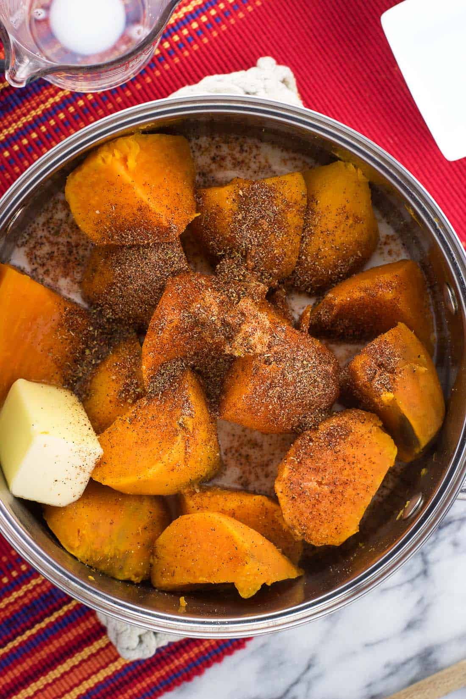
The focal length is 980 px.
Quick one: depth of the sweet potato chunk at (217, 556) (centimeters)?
The camera is 41.0 cm from the sweet potato chunk at (217, 556).
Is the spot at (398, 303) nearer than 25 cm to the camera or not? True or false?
false
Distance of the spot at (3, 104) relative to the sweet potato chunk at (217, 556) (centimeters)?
Best guess: 22.7 cm.
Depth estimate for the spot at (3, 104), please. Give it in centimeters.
Looks like 45.3 cm.
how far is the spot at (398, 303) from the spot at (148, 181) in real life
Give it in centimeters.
Just about 12.0 cm.
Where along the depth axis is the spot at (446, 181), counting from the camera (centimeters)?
Looks like 46.2 cm.
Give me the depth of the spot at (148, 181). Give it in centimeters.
It's 41.2 cm away.
